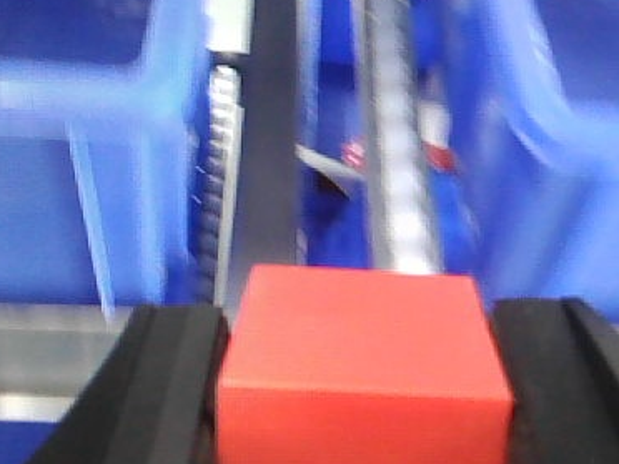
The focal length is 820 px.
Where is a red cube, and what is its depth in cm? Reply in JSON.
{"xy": [365, 418], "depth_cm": 9.4}
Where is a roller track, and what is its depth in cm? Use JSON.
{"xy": [381, 93], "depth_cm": 61.4}
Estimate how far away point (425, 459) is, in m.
0.098
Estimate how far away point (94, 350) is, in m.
0.424
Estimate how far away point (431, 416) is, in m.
0.094
